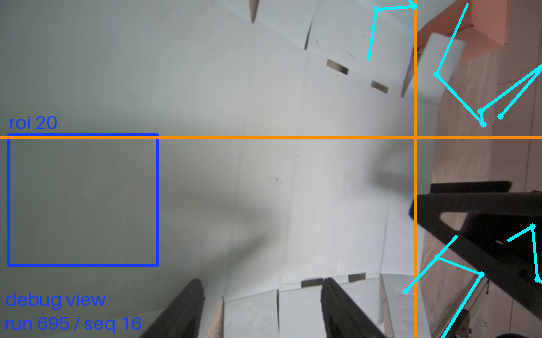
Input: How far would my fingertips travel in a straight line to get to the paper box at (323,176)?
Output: about 0.079 meters
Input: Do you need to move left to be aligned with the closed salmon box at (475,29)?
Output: nope
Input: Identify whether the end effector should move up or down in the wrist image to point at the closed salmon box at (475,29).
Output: up
